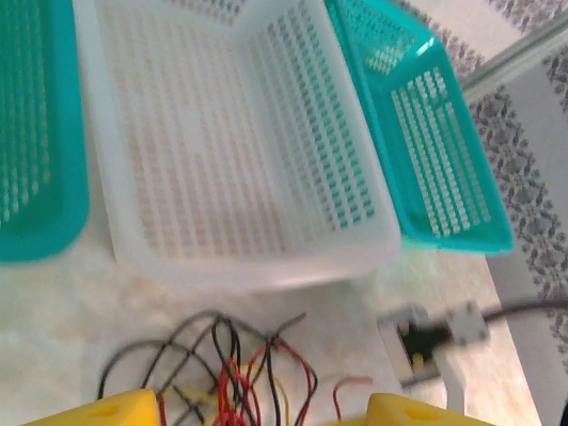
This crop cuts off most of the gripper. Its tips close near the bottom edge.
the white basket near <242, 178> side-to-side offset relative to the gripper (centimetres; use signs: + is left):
1.9
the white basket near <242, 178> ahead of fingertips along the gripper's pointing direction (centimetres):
34.6
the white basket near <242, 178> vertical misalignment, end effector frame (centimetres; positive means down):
4.1
